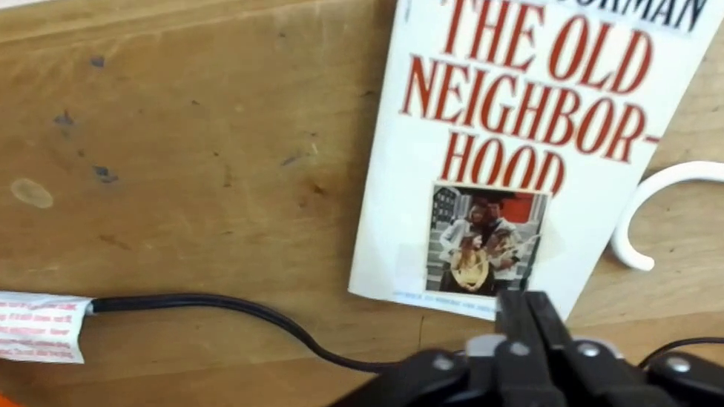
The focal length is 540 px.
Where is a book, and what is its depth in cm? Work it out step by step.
Location: (535, 86)
Opposite edges: (378, 119), (646, 166)
Size in the image = sqrt((646 - 378)**2 + (166 - 119)**2) = 272 px
Physical size ~ 10.5 cm
Depth = focal length * physical size / size in the image = 540 * 10.5 / 272 = 20.8 cm
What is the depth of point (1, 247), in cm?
25.9
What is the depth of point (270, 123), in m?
0.223
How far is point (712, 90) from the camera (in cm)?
21.7
